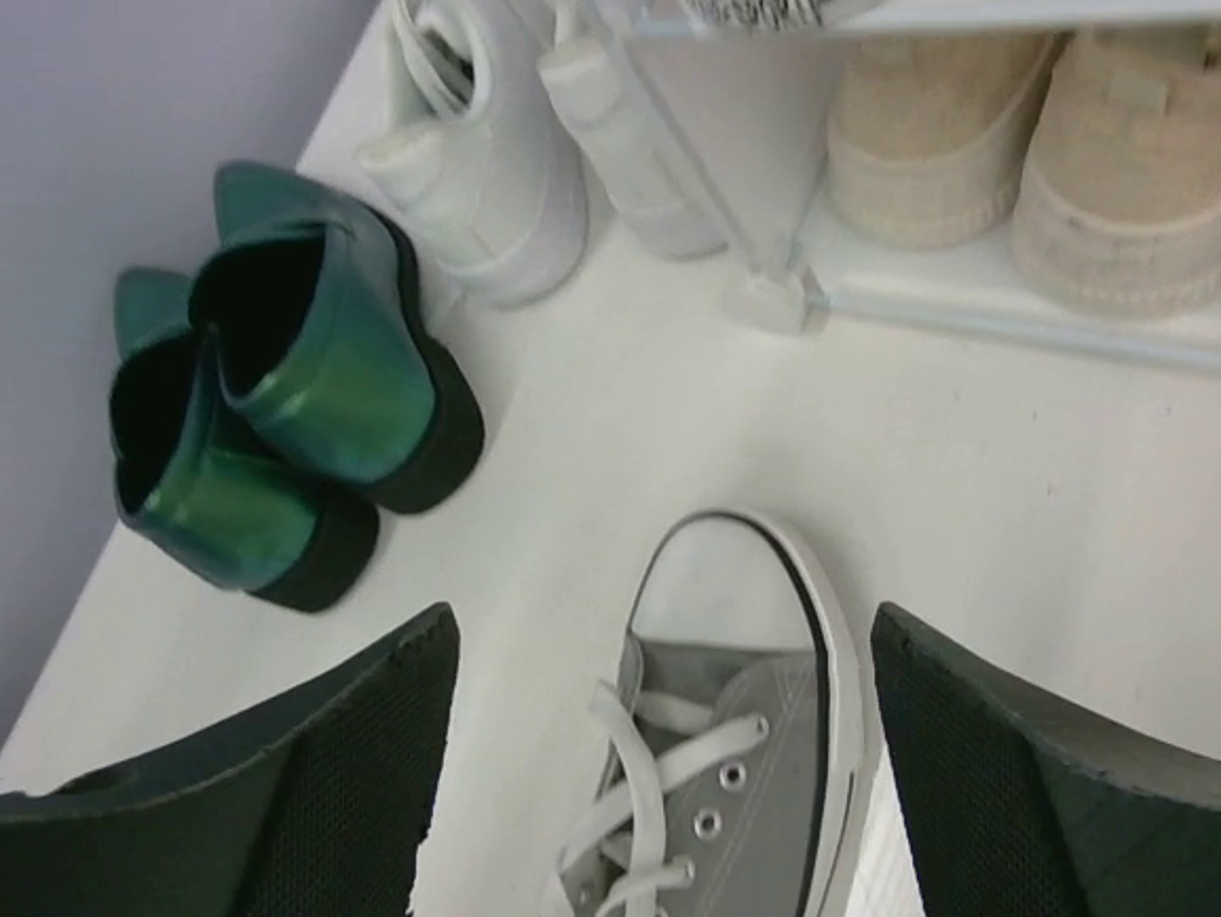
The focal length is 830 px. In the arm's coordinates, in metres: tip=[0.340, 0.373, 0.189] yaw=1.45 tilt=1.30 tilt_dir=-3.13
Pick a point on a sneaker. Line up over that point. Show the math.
Sneaker: pixel (476, 163)
Spot straight below the gripper: (864, 731)
Gap right in the image ≈ -0.128 m
Gap up in the image ≈ 0.242 m
Image right, in the arm's axes = (cos(yaw), sin(yaw)) = (cos(1.45), sin(1.45)) = (0.121, 0.993)
Image up, in the arm's axes = (-sin(yaw), cos(yaw)) = (-0.993, 0.121)
Move = gap right · image right + gap up · image up = -0.128 · (0.121, 0.993) + 0.242 · (-0.993, 0.121) = (-0.256, -0.098) m
Target = tip + move = (0.340, 0.373) + (-0.256, -0.098) = (0.084, 0.275) m
Length of the move = √((-0.256)² + (-0.098)²) = 0.274 m
Lined up to begin with (within 0.02 m)? 0.274 ≥ 0.02, so no
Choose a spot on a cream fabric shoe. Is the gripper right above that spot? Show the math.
Cream fabric shoe: pixel (936, 110)
Spot straight below the gripper: (864, 731)
Gap right in the image ≈ 0.060 m
Gap up in the image ≈ 0.195 m
Image right, in the arm's axes = (cos(yaw), sin(yaw)) = (cos(1.45), sin(1.45)) = (0.121, 0.993)
Image up, in the arm's axes = (-sin(yaw), cos(yaw)) = (-0.993, 0.121)
Move = gap right · image right + gap up · image up = 0.060 · (0.121, 0.993) + 0.195 · (-0.993, 0.121) = (-0.186, 0.083) m
Target = tip + move = (0.340, 0.373) + (-0.186, 0.083) = (0.154, 0.456) m
Length of the move = √((-0.186)² + 0.083²) = 0.204 m
Lined up (within 0.02 m)? 0.204 ≥ 0.02, so no
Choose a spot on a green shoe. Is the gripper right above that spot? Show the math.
Green shoe: pixel (334, 375)
Spot straight below the gripper: (864, 731)
Gap right in the image ≈ -0.196 m
Gap up in the image ≈ 0.155 m
Image right, in the arm's axes = (cos(yaw), sin(yaw)) = (cos(1.45), sin(1.45)) = (0.121, 0.993)
Image up, in the arm's axes = (-sin(yaw), cos(yaw)) = (-0.993, 0.121)
Move = gap right · image right + gap up · image up = -0.196 · (0.121, 0.993) + 0.155 · (-0.993, 0.121) = (-0.178, -0.176) m
Target = tip + move = (0.340, 0.373) + (-0.178, -0.176) = (0.162, 0.197) m
Length of the move = √((-0.178)² + (-0.176)²) = 0.250 m
Lined up (within 0.02 m)? 0.250 ≥ 0.02, so no
